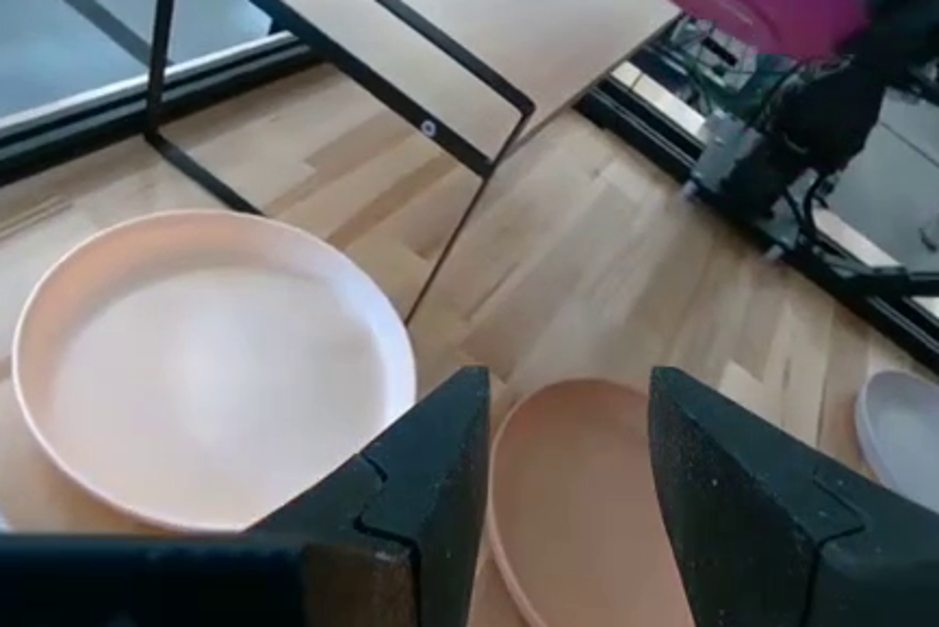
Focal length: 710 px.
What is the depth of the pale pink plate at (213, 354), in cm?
36.1
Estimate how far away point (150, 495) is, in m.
0.304
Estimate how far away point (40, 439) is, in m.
0.283
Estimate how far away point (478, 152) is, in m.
0.329
